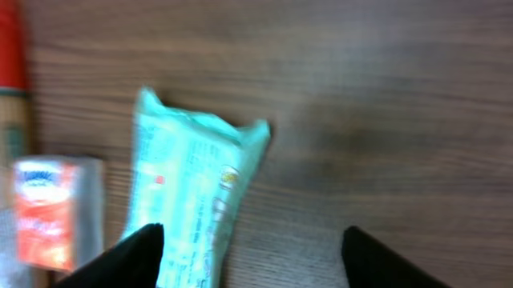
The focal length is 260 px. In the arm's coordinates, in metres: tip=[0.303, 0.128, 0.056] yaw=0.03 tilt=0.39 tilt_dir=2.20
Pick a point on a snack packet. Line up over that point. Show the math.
Snack packet: pixel (58, 180)
Spot straight below the gripper: (277, 190)
Offset right in the picture ≈ -0.135 m
Offset up in the picture ≈ 0.003 m
Picture right, in the arm's axes = (cos(yaw), sin(yaw)) = (cos(0.03), sin(0.03)) = (1.000, 0.030)
Picture up, in the arm's axes = (-sin(yaw), cos(yaw)) = (-0.030, 1.000)
Move = offset right · picture right + offset up · picture up = -0.135 · (1.000, 0.030) + 0.003 · (-0.030, 1.000) = (-0.135, -0.001) m
Goal = tip + move = (0.303, 0.128) + (-0.135, -0.001) = (0.168, 0.127) m
Length of the move = √((-0.135)² + (-0.001)²) = 0.135 m
Already lined up (within 0.02 m)? 0.135 ≥ 0.02, so no
